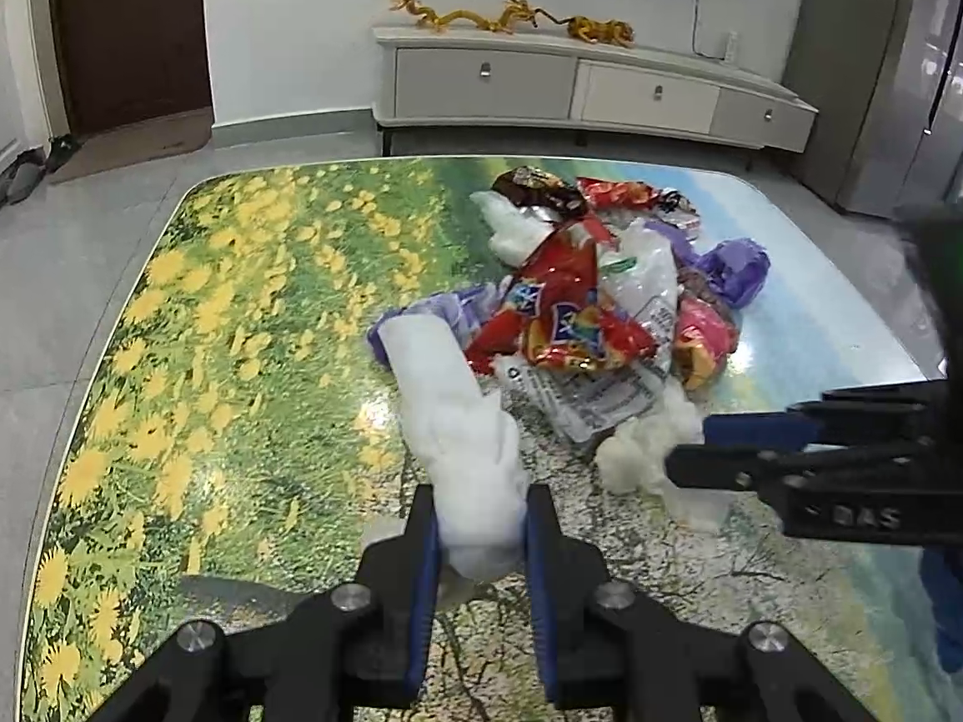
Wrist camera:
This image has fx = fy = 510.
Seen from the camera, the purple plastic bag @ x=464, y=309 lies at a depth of 25.0 centimeters.
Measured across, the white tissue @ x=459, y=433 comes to 2.6 centimeters.
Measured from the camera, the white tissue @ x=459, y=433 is 12.5 centimeters away.
